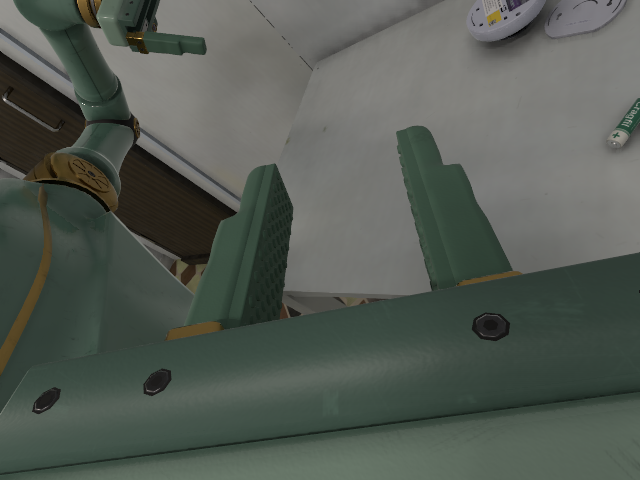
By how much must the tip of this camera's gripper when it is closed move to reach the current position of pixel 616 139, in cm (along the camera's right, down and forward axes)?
(26.5, -6.9, 24.7)

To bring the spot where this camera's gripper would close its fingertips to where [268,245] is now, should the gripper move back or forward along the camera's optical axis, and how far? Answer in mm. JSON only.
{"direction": "back", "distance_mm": 29}

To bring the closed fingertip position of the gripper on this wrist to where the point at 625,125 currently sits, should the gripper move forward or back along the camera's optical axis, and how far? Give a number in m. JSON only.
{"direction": "forward", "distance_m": 0.247}

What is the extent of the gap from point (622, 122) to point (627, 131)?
0.010 metres

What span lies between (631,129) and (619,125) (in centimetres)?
1.0

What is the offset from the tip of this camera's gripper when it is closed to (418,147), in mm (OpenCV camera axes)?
(21, -3, -24)

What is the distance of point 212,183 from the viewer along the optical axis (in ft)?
5.173

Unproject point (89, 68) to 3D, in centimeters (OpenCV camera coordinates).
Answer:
(-36.0, -26.8, 67.4)

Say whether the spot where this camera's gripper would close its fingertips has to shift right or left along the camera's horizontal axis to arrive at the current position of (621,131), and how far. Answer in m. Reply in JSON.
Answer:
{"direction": "right", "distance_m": 0.270}

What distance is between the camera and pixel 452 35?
66.0 cm

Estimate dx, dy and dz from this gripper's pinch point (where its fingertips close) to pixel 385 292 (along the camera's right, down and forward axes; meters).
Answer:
(0.069, 0.085, 0.353)

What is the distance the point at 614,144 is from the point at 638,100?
0.047 metres

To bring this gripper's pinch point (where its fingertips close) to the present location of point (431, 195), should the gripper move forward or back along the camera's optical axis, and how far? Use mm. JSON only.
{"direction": "back", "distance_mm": 45}

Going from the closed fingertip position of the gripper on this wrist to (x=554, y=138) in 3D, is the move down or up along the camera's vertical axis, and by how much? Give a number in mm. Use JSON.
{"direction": "up", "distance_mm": 83}

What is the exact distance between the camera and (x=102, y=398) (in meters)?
0.068

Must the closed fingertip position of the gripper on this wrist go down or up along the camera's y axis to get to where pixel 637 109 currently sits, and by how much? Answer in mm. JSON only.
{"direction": "up", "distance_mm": 97}

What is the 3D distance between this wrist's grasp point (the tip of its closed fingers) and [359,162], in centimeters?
51.8

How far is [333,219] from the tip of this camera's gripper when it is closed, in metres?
0.481

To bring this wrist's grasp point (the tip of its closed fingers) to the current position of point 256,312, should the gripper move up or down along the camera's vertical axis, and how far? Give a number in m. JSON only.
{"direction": "down", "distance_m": 0.041}

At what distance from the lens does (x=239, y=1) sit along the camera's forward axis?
2.822ft
